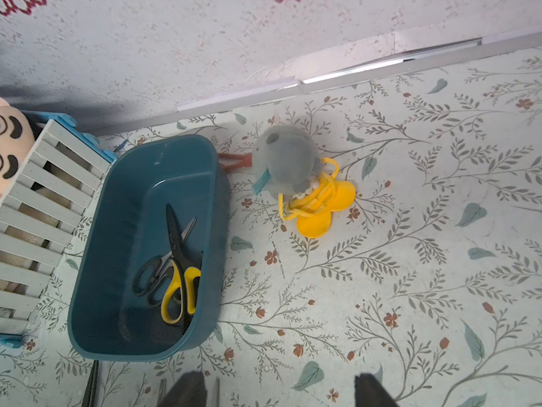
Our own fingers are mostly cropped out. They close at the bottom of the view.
What is the forward (approach-axis) distance from the jaw tips to the storage box at <102, 243> (inches)? Reply in plain English.

Depth-wise, along the approach, the storage box at <102, 243> lies in front of the fingers by 9.8 inches.

distance left right from fingers to the storage box at <102, 243> (inches)? Reply in plain English.

I need to move sideways to line up with the storage box at <102, 243>, and the move is 8.7 inches to the left.

